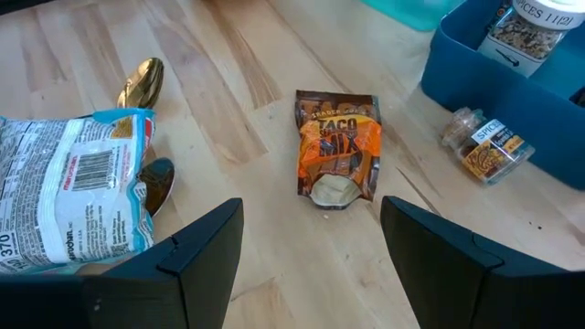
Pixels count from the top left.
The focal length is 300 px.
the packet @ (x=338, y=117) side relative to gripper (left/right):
right
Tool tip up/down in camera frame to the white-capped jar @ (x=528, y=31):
up
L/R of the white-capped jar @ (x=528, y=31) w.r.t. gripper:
right
